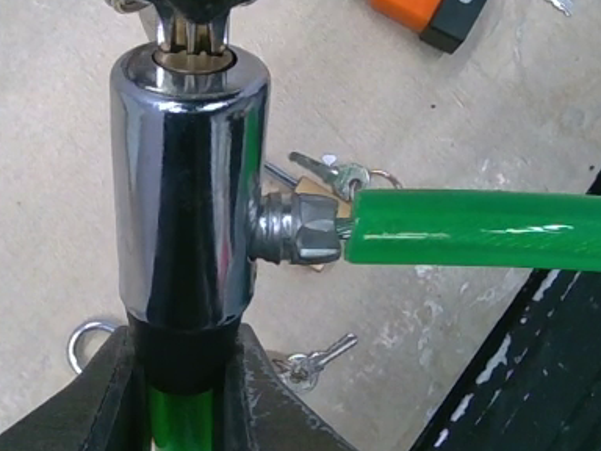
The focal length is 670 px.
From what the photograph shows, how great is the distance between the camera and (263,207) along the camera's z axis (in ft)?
0.33

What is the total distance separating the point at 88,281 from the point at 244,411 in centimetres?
18.1

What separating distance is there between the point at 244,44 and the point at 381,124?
0.07m

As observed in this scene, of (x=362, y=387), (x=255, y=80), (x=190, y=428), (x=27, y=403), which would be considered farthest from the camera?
(x=362, y=387)

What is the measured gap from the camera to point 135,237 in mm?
96

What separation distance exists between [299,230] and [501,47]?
0.763ft

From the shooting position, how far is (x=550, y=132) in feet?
0.99

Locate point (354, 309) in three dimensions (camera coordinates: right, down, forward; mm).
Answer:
(21, 34, 279)

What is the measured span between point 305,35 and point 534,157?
0.11 meters

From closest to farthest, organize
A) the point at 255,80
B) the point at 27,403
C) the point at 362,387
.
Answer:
the point at 255,80 < the point at 27,403 < the point at 362,387

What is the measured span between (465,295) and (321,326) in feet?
0.20

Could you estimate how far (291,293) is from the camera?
10.81 inches

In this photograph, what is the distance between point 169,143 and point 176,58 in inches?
0.44

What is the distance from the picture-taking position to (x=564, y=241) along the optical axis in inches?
4.08

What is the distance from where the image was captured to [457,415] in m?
0.28

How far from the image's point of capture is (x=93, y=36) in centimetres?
26.7

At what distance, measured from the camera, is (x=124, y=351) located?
11.8cm

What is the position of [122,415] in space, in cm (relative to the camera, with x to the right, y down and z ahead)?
(-2.5, 2.7, 9.3)

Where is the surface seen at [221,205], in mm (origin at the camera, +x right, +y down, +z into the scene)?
(-11, -3, 91)

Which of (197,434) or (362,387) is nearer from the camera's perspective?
(197,434)

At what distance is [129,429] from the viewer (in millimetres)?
92

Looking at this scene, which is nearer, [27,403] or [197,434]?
[197,434]

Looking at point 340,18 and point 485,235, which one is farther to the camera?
point 340,18
